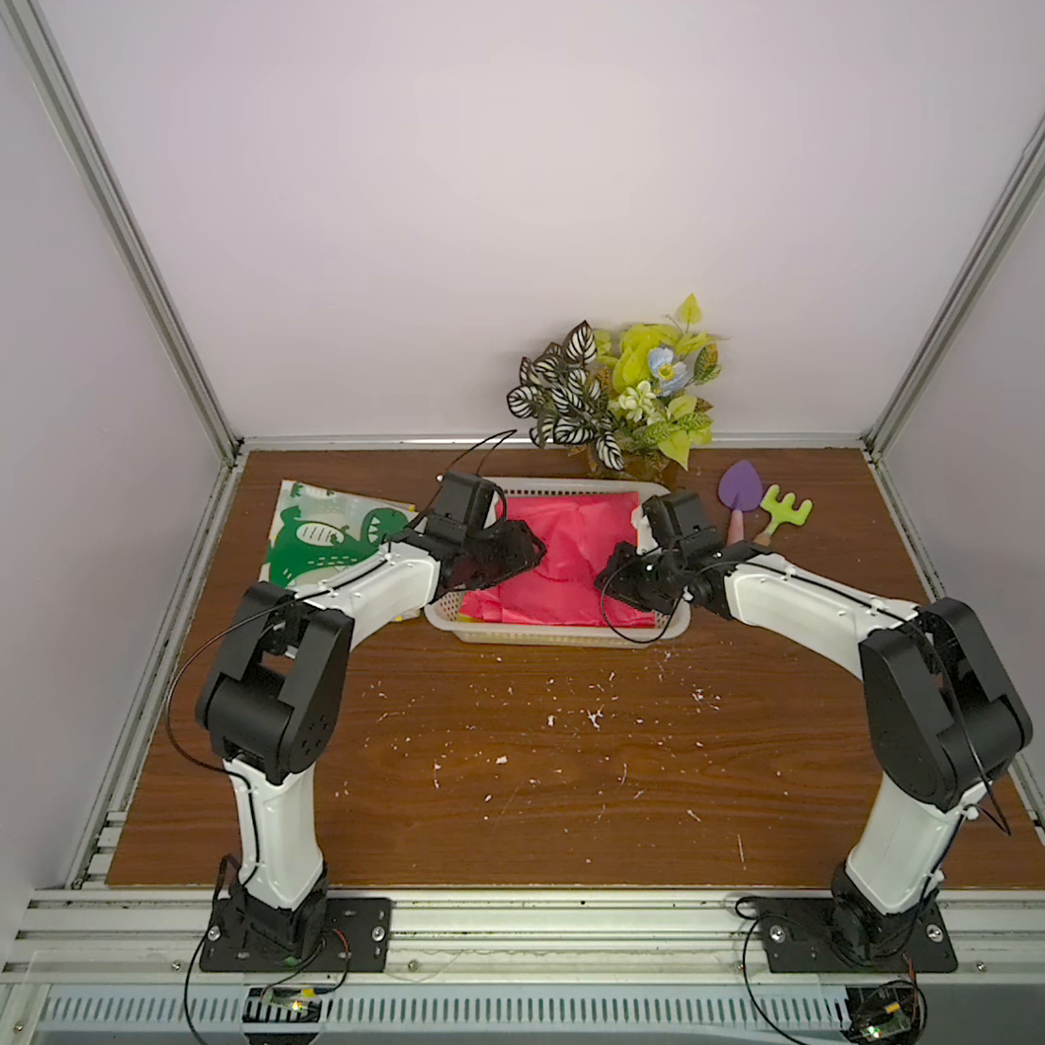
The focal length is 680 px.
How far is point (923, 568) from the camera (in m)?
1.117
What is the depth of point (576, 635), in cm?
91.8
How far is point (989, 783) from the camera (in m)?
0.524
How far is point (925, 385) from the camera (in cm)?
112.6
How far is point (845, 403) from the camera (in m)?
1.199
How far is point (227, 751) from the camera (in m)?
0.544
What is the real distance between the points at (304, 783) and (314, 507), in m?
0.542
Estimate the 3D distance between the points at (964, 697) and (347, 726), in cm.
69.9
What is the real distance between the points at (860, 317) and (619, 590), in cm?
59.7
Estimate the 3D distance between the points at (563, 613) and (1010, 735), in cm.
50.6
